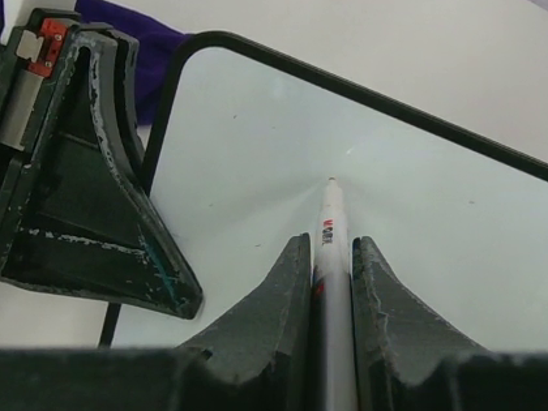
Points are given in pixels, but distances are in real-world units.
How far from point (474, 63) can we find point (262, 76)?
0.34m

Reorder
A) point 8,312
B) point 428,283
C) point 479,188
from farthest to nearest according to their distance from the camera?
point 8,312, point 428,283, point 479,188

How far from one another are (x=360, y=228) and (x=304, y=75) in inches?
2.49

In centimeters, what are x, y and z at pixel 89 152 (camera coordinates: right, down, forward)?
(-6.5, -1.9, 20.8)

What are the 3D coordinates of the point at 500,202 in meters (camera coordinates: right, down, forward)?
(0.083, -0.001, 0.198)

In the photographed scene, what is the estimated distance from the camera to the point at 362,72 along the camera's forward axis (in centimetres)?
46.3

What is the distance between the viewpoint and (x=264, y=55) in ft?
0.67

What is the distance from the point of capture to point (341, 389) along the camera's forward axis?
0.291 feet

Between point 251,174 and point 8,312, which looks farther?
point 8,312

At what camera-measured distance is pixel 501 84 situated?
0.48 meters

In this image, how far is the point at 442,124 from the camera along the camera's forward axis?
195 mm

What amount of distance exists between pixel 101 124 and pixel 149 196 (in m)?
0.05

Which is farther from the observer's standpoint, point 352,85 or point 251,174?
point 251,174

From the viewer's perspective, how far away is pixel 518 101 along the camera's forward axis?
1.551 feet

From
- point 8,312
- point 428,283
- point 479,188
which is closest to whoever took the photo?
point 479,188

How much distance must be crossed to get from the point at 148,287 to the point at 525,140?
355 millimetres

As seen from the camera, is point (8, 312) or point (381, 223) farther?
point (8, 312)

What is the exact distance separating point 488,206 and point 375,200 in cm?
4.2

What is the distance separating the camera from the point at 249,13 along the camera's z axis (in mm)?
476

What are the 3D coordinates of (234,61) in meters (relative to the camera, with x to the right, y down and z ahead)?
(-0.014, -0.054, 0.211)

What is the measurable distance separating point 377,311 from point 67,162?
14.9 centimetres

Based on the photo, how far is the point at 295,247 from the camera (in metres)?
0.13

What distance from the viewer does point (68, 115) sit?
0.20 meters
